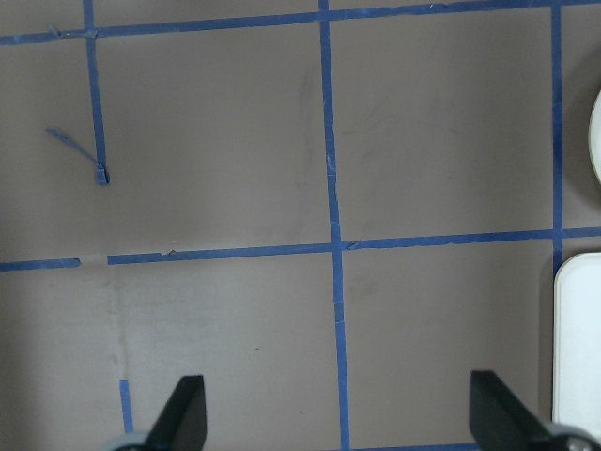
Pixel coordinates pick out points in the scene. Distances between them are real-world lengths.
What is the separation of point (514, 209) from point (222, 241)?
12.48 inches

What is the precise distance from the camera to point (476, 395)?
0.140 m

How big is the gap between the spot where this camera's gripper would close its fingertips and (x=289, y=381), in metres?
0.353

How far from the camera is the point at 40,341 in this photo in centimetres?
48.6

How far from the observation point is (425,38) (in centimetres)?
44.7

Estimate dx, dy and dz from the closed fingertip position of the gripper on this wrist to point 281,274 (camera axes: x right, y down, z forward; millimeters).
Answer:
(-38, -3, 317)

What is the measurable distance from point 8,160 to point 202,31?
250 millimetres

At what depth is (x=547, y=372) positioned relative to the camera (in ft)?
1.595

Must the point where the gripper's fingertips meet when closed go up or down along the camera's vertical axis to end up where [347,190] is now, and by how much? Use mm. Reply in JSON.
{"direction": "up", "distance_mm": 95}

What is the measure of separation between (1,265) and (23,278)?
2.8cm

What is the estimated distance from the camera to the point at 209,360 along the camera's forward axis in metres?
0.487

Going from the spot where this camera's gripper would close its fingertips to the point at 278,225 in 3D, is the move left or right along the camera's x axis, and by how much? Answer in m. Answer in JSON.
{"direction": "left", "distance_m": 0.041}

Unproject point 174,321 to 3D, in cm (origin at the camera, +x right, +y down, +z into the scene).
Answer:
(-14.7, 11.0, 48.2)

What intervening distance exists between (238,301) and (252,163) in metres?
0.152

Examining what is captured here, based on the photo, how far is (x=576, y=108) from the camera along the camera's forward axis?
454 mm

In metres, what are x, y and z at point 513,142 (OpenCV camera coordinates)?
(0.219, -0.085, 0.458)

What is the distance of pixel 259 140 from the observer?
18.13 inches

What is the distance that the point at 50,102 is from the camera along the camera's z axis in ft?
1.502

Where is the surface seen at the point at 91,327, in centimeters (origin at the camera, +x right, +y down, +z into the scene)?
(-23.9, 11.7, 48.3)

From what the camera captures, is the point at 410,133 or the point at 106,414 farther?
the point at 106,414

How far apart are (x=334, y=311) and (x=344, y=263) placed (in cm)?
5.5

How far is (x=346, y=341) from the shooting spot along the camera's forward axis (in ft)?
1.589

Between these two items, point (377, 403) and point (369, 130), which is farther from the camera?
point (377, 403)

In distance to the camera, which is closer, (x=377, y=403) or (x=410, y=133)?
(x=410, y=133)

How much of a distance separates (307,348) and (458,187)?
24.1 cm
